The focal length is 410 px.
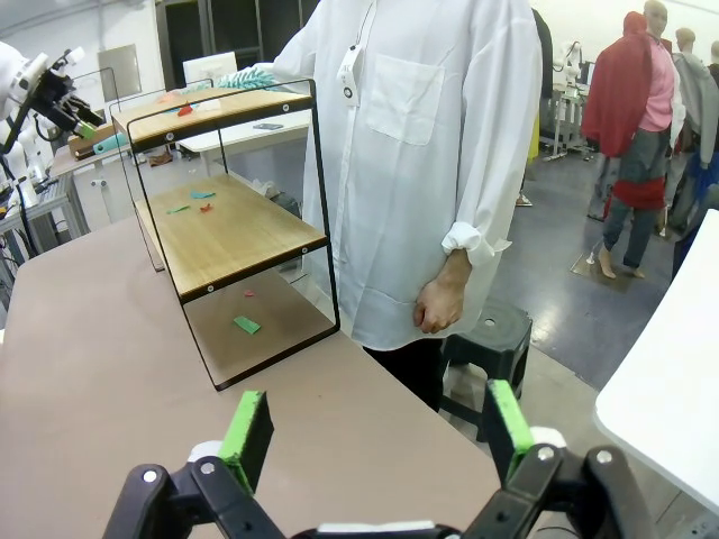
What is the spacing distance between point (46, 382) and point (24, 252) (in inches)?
96.57

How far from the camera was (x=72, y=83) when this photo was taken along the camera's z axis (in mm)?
590

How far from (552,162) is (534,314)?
2748 mm

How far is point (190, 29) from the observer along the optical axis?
16.201ft

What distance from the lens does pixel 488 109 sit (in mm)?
515

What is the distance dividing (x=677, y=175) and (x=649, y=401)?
2962 millimetres

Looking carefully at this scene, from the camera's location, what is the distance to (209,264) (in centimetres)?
48.5

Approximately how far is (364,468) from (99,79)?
594.1 centimetres

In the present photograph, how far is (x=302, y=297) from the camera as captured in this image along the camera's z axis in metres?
0.695

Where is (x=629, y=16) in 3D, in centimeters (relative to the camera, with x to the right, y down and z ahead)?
(164.2, -161.3, 167.2)

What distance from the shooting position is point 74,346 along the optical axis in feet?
1.958

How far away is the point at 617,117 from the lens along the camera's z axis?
1651 millimetres

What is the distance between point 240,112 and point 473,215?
0.368 m

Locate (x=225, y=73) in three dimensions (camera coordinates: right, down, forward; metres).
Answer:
(-1.728, -2.664, 4.522)

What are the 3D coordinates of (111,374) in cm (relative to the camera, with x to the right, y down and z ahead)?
(-39.2, 14.8, 54.4)

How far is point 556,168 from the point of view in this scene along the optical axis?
371.8 centimetres

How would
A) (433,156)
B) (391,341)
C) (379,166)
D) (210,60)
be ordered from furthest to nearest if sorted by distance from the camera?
(210,60), (391,341), (379,166), (433,156)

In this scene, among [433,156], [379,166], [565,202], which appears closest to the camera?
[433,156]

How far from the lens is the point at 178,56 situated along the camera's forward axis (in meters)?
5.024

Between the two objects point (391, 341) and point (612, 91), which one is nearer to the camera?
point (391, 341)

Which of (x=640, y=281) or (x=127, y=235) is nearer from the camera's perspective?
(x=127, y=235)

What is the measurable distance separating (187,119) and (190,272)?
188mm

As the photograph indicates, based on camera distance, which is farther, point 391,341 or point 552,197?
point 552,197
